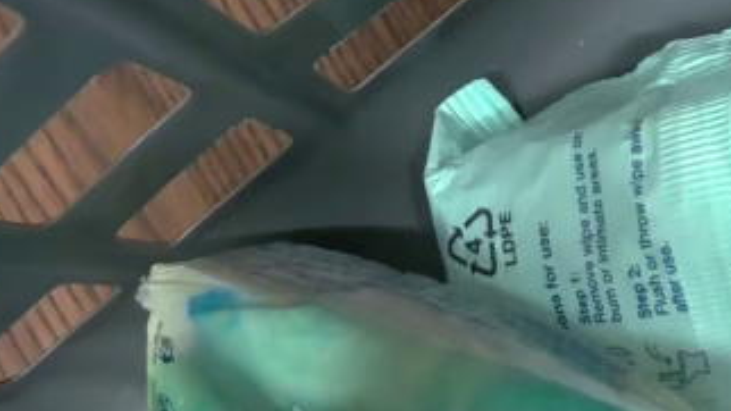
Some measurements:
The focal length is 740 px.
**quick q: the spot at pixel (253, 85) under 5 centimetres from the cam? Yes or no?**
No.

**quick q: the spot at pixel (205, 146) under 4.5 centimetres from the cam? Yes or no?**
No.

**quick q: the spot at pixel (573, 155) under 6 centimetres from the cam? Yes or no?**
No.

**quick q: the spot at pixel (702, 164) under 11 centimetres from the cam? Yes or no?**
Yes.

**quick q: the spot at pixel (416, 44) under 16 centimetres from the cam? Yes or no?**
Yes.

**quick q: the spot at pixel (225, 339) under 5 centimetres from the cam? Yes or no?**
No.

